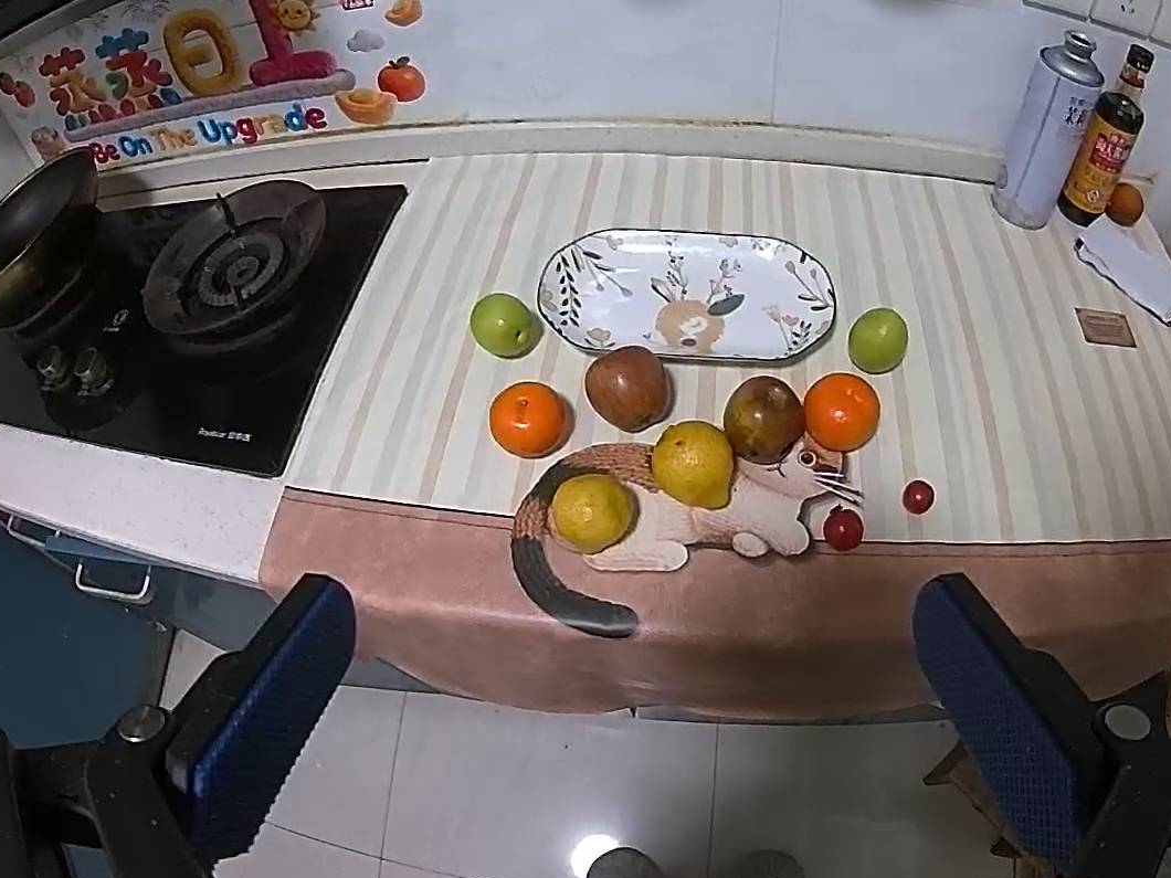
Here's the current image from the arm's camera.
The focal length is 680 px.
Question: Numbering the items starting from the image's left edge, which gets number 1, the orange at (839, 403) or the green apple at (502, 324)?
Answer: the green apple

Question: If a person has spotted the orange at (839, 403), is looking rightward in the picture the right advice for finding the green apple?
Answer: no

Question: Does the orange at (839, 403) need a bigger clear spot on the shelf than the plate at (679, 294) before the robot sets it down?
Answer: no

